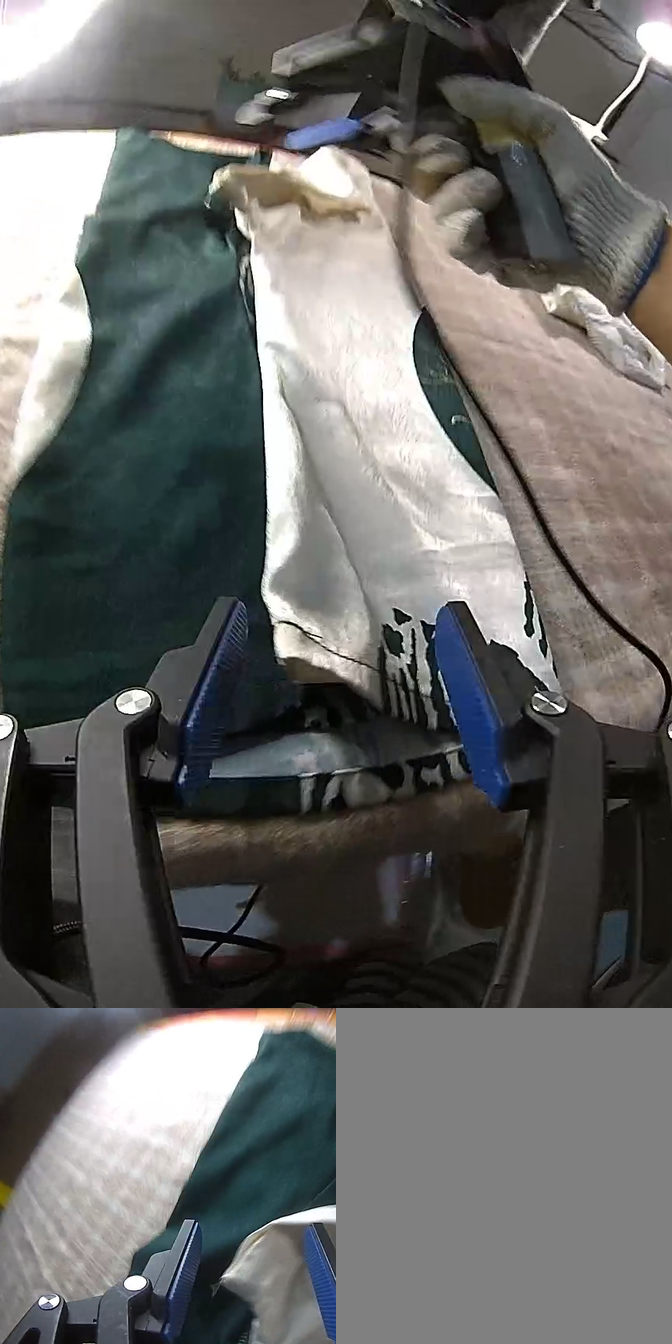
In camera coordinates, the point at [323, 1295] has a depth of 79 mm.
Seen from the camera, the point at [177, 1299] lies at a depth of 81 mm.
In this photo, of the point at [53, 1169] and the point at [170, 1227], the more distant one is the point at [53, 1169].
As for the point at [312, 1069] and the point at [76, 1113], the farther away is the point at [76, 1113].
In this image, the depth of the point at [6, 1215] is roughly 478 mm.
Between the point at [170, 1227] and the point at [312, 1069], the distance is 182 mm.
